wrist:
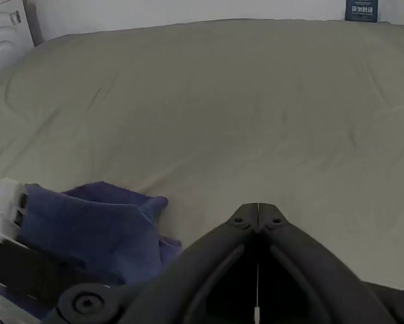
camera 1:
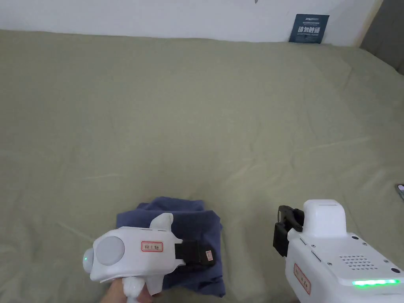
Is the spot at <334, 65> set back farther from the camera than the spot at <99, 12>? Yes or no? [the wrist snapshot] no
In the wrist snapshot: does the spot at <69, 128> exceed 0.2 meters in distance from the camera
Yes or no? yes
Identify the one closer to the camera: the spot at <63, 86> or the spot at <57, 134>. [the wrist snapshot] the spot at <57, 134>
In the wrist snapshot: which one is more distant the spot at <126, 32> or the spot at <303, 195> the spot at <126, 32>
